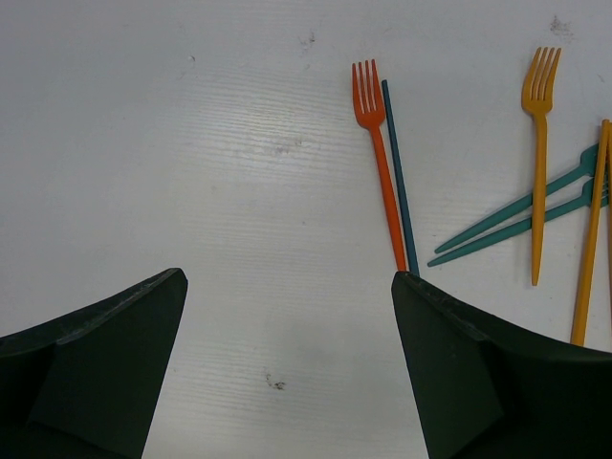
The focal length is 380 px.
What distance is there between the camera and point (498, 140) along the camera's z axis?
28.8 centimetres

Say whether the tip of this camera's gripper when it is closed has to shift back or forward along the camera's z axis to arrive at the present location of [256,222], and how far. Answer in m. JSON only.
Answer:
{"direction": "forward", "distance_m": 0.145}

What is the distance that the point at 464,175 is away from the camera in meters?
0.289

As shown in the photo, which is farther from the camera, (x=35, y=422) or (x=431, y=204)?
(x=431, y=204)

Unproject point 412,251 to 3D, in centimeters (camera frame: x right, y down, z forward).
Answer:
(8.5, 1.3, 28.9)

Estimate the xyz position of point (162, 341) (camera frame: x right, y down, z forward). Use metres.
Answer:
(-0.048, 0.037, 0.128)

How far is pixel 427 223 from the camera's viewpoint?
0.953 feet

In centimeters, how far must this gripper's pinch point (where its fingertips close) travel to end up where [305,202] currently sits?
15.0

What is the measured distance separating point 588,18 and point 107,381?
0.389 metres

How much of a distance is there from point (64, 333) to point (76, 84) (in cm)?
29.1

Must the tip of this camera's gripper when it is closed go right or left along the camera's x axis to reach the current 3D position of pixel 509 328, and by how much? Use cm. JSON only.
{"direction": "right", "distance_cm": 5.4}

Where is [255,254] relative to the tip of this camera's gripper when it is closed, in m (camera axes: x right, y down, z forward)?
(-0.031, -0.002, 0.145)

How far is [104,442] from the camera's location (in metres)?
0.091

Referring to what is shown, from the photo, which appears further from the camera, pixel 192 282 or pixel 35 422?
pixel 192 282

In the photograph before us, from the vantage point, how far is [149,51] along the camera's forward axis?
297 mm

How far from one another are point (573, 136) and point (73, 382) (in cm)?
34.9

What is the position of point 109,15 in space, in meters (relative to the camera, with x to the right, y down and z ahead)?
(-0.156, -0.177, 0.298)

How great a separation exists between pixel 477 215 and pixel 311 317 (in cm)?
15.2

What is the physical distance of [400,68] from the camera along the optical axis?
291mm

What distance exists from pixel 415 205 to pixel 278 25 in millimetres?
178

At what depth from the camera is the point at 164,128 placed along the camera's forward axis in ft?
0.974

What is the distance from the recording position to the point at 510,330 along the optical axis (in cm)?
8.6

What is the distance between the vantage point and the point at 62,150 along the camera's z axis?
30.0 cm

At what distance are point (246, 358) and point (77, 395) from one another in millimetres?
224
